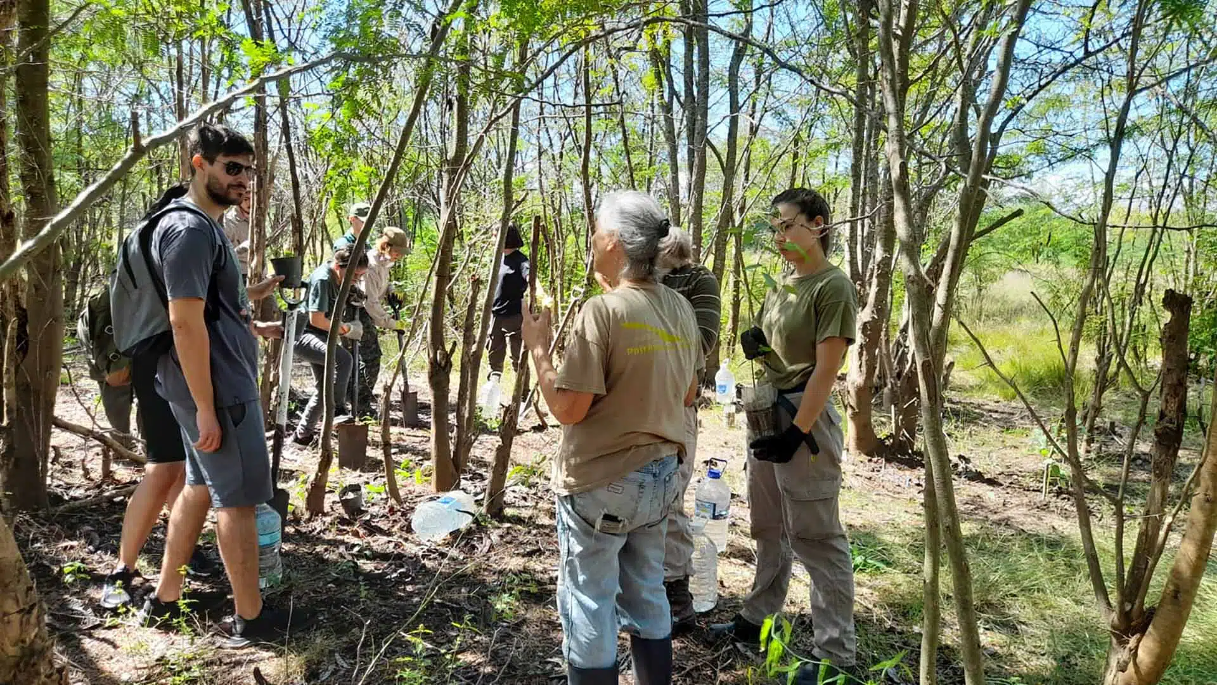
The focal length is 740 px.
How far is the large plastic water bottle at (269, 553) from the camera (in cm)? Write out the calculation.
Endpoints: (267, 504), (272, 590)
Physical size ≈ 34.0 cm
Size in pixels = √((272 − 267)² + (590 − 504)²) = 86 px
Depth = focal length × physical size ÷ size in pixels = 740 × 34.0 ÷ 86 = 292.6 cm
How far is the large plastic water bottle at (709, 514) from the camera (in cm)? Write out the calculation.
Endpoints: (722, 468), (715, 545)
Physical size ≈ 34.6 cm
Size in pixels = √((722 − 715)² + (545 − 468)²) = 77 px
Depth = focal length × physical size ÷ size in pixels = 740 × 34.6 ÷ 77 = 332.5 cm
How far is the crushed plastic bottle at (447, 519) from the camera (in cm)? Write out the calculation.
Endpoints: (412, 529), (475, 505)
Physical size ≈ 33.1 cm
Size in pixels = √((475 − 412)² + (529 − 505)²) = 67 px
Depth = focal length × physical size ÷ size in pixels = 740 × 33.1 ÷ 67 = 365.6 cm
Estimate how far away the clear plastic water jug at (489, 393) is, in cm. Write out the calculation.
Endpoints: (491, 372), (491, 419)
Physical size ≈ 40.6 cm
Size in pixels = 419 − 372 = 47 px
Depth = focal length × physical size ÷ size in pixels = 740 × 40.6 ÷ 47 = 639.2 cm
